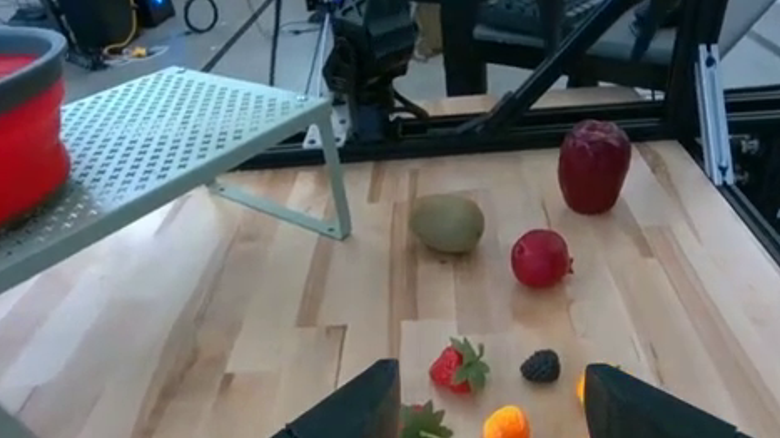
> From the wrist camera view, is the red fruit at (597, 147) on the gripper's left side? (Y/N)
N.
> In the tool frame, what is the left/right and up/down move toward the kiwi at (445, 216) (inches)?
0.4 inches left, 1.8 inches down.
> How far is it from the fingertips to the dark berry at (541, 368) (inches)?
~10.4 inches.
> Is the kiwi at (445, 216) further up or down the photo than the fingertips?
Up.
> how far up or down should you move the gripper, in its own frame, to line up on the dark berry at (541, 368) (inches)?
4.7 inches down.
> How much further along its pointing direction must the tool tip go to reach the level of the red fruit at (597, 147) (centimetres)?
~40.2 centimetres.
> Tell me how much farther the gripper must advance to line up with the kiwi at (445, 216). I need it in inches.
~14.5 inches.
